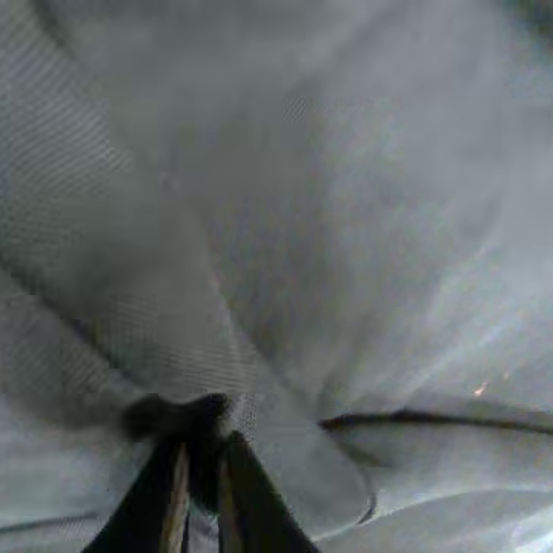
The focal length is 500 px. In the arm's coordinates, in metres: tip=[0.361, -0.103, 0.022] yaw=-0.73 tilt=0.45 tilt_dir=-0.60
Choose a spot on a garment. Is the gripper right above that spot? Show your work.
Garment: at (321, 209)
Where the gripper would land: (148, 369)
Offset right in the picture ≈ 0.054 m
Offset up in the picture ≈ 0.032 m
Picture right, in the arm's axes = (cos(yaw), sin(yaw)) = (cos(-0.73), sin(-0.73)) = (0.745, -0.667)
Picture up, in the arm's axes = (-sin(yaw), cos(yaw)) = (0.667, 0.745)
Move = offset right × picture right + offset up × picture up = 0.054 × (0.745, -0.667) + 0.032 × (0.667, 0.745) = (0.062, -0.012) m
Goal = tip + move = (0.361, -0.103) + (0.062, -0.012) = (0.423, -0.115) m
Length of the move = √(0.062² + (-0.012)²) = 0.063 m
Lined up (within 0.02 m)? 0.063 ≥ 0.02, so no
